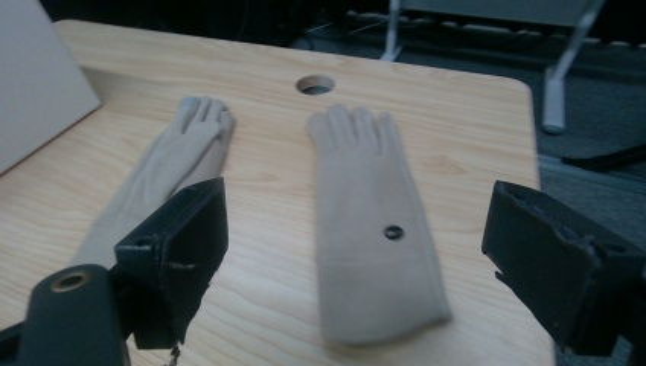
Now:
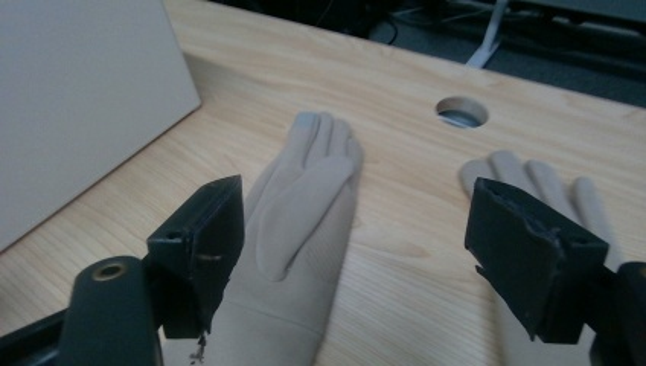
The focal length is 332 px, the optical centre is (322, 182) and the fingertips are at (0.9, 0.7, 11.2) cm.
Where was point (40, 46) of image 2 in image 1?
out of view
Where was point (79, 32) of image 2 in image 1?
out of view
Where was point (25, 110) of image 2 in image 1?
out of view
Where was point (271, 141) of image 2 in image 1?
[162, 123]
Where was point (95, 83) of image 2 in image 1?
out of view
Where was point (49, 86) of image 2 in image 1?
out of view
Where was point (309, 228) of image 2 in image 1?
[187, 173]
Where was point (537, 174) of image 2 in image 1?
[355, 115]
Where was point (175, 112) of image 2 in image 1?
[76, 112]
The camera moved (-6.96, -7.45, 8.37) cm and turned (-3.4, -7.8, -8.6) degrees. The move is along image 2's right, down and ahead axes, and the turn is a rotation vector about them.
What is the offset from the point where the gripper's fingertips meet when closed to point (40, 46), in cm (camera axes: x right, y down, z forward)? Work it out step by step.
In image 1: out of view, so can't triangulate
Estimated depth ≈ 21.2 cm
Right of the camera ≈ -18.2 cm
Down from the camera ≈ -8.8 cm
Offset = (right, down, depth) − fingertips = (-18.2, -8.8, 21.2) − (0.9, 0.7, 11.2) = (-19.1, -9.5, 10.0) cm
Between the fingers? no
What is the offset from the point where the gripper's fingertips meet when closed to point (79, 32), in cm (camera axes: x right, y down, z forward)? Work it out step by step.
In image 1: out of view, so can't triangulate
Estimated depth ≈ 22.8 cm
Right of the camera = (x − centre x) × depth / focal length = (79 − 322) × 22.8 / 332 = -16.7 cm
Down from the camera = (y − centre y) × depth / focal length = (32 − 182) × 22.8 / 332 = -10.3 cm
Offset = (right, down, depth) − fingertips = (-16.7, -10.3, 22.8) − (0.9, 0.7, 11.2) = (-17.6, -11.0, 11.6) cm
Between the fingers? no
